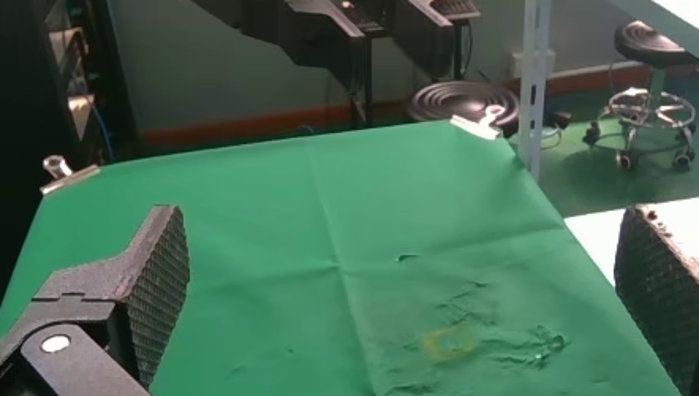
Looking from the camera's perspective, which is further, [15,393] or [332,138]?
[332,138]

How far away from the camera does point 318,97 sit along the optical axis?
2.653 m

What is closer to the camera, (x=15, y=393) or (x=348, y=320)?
(x=15, y=393)

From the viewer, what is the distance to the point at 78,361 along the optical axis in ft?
0.322

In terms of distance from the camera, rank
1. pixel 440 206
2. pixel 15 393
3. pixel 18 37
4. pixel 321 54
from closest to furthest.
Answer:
pixel 15 393, pixel 321 54, pixel 440 206, pixel 18 37

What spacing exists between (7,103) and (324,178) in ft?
3.977

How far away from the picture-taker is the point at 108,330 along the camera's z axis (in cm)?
11.3

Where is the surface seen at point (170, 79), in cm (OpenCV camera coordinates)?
(-65.0, -42.8, 251.0)

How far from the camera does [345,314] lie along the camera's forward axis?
2.136 feet

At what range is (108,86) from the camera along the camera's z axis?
88.88 inches

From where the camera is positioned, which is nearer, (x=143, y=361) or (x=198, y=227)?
(x=143, y=361)

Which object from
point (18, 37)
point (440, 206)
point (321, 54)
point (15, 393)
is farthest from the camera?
point (18, 37)

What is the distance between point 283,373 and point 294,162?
34.9cm

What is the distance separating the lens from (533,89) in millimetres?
810

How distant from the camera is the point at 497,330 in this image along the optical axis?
62.0cm

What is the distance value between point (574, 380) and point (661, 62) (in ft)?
5.959

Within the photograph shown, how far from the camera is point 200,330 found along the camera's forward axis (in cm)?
64.3

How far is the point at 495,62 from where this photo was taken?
106.60 inches

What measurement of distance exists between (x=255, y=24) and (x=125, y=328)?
0.700 ft

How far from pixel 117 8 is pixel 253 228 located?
182.2 centimetres

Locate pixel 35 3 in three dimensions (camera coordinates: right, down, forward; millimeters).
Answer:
(-736, -456, 1621)

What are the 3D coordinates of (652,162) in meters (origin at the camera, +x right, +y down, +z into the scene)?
(1.072, -0.126, 2.409)

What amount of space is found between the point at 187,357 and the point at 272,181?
0.292m
